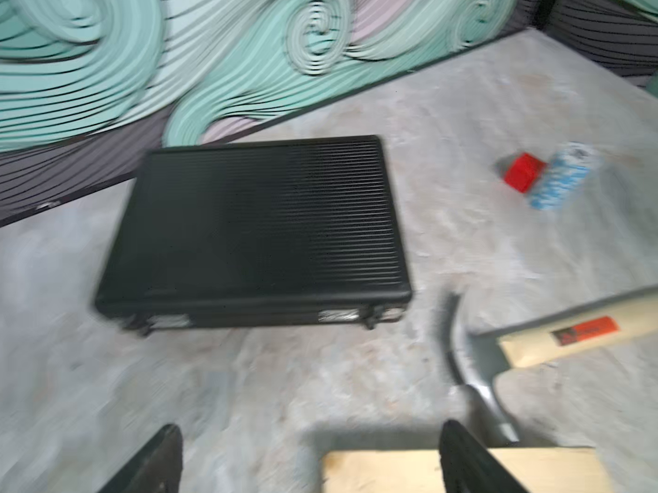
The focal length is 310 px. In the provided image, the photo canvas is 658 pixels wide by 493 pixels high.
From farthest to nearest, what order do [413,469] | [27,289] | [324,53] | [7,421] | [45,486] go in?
[324,53] > [27,289] > [7,421] > [45,486] > [413,469]

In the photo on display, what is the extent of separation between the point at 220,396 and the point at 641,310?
0.424m

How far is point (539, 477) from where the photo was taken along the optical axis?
0.760 ft

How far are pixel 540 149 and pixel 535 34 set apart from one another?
311 millimetres

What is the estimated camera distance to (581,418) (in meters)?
0.290

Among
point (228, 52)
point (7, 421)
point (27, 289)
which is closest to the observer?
point (7, 421)

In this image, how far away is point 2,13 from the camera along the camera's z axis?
316 mm

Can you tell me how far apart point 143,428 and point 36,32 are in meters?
0.420

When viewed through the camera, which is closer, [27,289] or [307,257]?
[307,257]

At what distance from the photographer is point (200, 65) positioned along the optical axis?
0.448 metres

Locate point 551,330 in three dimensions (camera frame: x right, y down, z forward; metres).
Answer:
(0.215, 0.077, 0.316)

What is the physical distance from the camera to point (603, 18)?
60.2cm

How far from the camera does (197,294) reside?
0.935 feet

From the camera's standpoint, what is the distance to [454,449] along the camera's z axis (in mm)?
85

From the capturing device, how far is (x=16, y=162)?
41.1cm

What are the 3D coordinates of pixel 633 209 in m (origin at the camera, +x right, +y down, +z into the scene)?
(0.376, -0.043, 0.413)

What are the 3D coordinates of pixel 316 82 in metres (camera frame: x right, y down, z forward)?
(-0.025, -0.269, 0.556)

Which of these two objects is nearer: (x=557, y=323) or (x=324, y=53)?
(x=557, y=323)

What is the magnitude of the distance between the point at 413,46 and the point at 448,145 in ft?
0.815

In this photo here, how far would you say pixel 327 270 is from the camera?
295mm

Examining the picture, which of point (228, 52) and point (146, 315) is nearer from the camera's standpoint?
point (146, 315)

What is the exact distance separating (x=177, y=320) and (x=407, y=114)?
437 mm

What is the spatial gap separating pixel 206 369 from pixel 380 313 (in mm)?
181
